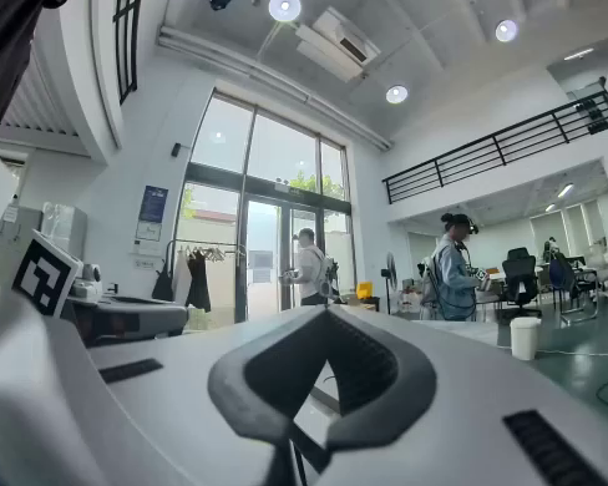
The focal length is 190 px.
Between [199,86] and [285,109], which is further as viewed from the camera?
[285,109]

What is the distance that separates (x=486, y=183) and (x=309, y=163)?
12.311 ft

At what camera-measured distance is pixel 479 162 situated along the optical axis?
2635mm

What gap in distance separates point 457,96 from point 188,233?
6.167 m

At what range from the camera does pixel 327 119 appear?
382.0 cm

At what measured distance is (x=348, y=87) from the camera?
3801mm

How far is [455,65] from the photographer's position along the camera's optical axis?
8.021ft

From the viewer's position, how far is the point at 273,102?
10.376ft

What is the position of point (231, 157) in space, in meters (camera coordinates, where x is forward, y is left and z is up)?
(2.936, 1.282, 1.414)

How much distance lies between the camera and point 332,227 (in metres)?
4.027

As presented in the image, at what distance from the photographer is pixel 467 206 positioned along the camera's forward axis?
343.7cm

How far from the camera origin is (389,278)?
3.319 metres

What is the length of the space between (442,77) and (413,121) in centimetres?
147.9

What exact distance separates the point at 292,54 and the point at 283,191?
3190 mm

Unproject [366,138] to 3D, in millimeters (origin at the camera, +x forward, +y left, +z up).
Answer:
(4453, -1696, 2860)

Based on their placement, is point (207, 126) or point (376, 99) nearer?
point (207, 126)

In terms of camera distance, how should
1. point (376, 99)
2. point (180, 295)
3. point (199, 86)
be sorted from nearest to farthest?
point (180, 295), point (199, 86), point (376, 99)

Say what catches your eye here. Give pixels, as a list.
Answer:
- glass doors (262, 263)
- blue notice (153, 211)
